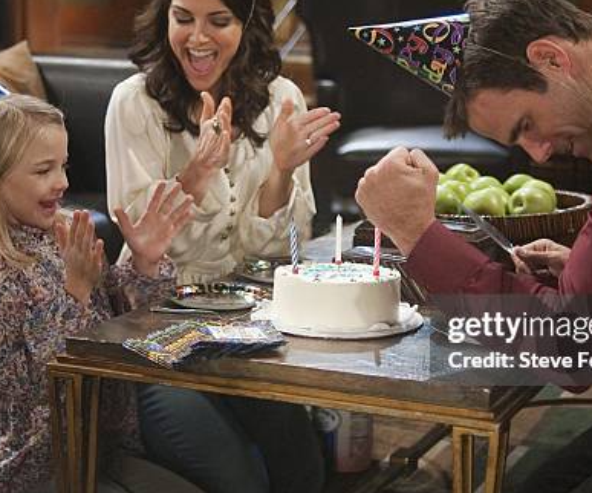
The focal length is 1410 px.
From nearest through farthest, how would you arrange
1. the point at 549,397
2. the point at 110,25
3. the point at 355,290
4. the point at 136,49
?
the point at 355,290
the point at 136,49
the point at 549,397
the point at 110,25

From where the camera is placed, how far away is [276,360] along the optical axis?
175 centimetres

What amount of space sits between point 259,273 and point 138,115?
447 millimetres

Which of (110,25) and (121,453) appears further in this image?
(110,25)

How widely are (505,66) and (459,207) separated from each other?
0.56m

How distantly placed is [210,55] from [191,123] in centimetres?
13

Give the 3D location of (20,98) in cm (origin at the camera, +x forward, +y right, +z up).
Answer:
(222, -43, 23)

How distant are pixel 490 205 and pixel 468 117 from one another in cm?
47

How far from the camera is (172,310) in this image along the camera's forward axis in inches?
78.1

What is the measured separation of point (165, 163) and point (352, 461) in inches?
26.1

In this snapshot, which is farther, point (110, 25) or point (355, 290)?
point (110, 25)

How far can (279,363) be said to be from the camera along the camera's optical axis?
5.72 ft

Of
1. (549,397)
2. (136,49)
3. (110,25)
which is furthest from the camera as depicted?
(110,25)

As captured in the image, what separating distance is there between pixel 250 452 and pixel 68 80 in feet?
5.30

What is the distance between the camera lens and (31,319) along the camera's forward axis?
2.10 m

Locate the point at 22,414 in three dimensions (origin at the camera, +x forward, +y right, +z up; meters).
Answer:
(2.16, -0.41, -0.25)

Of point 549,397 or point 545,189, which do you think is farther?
point 549,397

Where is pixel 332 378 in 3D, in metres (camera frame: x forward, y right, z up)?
(1.71, 0.04, -0.16)

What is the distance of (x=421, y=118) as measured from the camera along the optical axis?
14.9 feet

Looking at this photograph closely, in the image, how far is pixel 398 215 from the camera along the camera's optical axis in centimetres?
176

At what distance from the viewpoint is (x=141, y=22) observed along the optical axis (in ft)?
8.47

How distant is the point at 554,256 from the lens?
197cm

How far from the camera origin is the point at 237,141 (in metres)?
2.59
